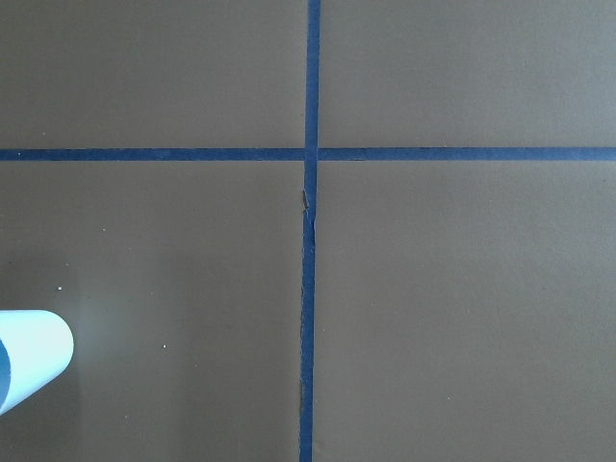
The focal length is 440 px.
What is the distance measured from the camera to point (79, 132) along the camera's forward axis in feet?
1.21

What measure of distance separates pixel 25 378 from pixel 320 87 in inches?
11.63

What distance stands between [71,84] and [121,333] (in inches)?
8.30

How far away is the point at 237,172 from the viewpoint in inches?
14.10

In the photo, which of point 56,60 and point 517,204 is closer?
point 517,204

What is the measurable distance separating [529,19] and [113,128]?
34.2 centimetres

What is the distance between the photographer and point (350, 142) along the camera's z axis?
0.35 metres

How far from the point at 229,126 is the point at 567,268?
0.28 m

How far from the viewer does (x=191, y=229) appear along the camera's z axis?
0.36 m

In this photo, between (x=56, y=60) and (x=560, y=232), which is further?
(x=56, y=60)

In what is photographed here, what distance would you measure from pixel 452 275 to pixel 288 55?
0.22 metres

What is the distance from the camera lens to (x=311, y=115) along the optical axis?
354mm

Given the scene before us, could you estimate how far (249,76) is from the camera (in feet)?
1.18

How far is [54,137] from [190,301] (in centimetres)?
17.9

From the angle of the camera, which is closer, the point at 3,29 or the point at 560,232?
the point at 560,232

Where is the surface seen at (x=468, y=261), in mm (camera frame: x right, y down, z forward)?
(123, 25, 343)

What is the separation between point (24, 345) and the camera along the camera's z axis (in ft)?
0.98

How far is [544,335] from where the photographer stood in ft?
1.11

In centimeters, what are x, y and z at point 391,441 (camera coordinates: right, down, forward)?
(6.4, 16.4, 34.5)

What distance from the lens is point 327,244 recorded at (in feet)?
1.15

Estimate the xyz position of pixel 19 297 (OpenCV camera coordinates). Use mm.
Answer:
(-241, 57, 370)
